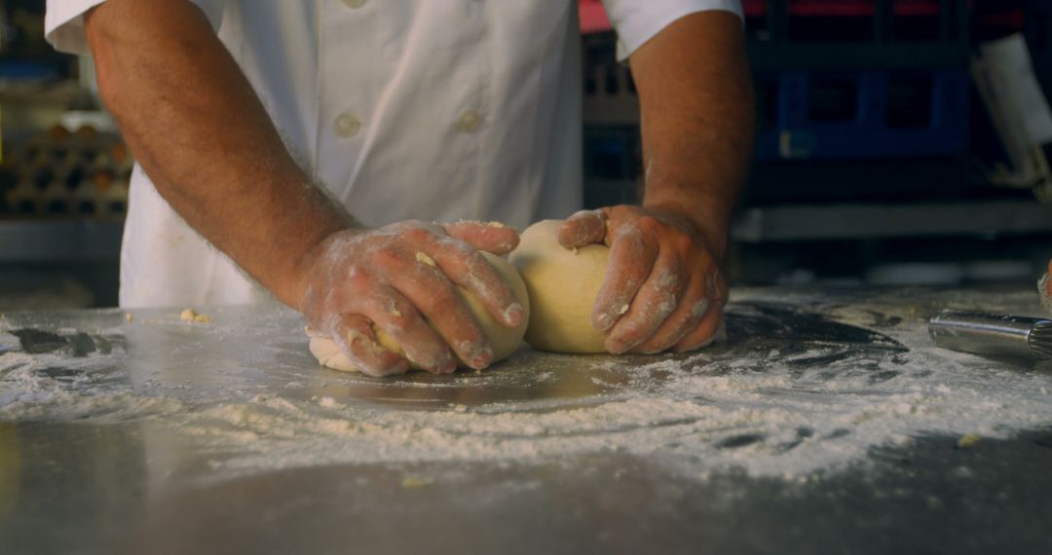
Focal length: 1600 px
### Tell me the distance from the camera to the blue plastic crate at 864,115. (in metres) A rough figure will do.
approximately 2.8 meters

